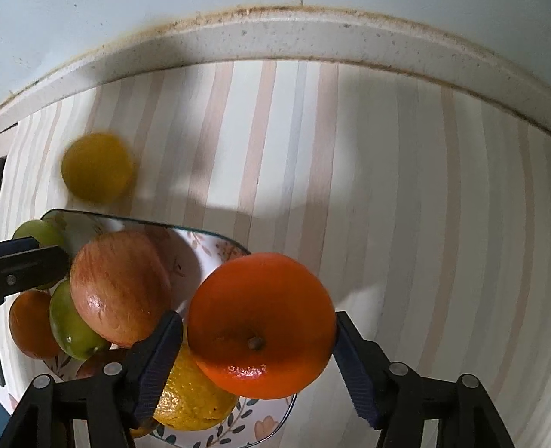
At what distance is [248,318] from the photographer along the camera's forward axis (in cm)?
8.5

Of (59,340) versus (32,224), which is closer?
(59,340)

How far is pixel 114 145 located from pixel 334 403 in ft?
0.78

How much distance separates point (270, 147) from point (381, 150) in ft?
0.24

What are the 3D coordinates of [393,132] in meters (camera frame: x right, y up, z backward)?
(0.081, 0.064, -0.163)

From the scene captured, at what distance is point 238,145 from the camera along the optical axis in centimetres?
17.7

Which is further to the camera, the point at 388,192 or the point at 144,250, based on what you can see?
the point at 388,192

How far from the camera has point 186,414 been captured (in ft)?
0.32

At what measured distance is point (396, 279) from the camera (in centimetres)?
15.3

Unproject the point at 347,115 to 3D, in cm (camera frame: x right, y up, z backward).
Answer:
(5.0, 7.5, -16.8)

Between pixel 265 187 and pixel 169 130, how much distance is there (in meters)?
0.09

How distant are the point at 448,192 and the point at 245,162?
5.54 inches

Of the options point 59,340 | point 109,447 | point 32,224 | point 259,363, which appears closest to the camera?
point 109,447

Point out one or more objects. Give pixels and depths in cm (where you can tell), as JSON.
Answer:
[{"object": "lemon", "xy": [191, 397], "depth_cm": 10.0}, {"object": "yellow fruit", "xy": [97, 167], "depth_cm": 15.1}, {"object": "orange", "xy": [260, 326], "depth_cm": 8.4}, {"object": "floral glass plate", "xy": [213, 251]}]

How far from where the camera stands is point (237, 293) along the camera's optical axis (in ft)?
0.29

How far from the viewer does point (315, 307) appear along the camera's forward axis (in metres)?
0.09

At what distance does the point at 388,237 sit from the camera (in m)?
0.16

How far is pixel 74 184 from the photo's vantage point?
5.83 inches
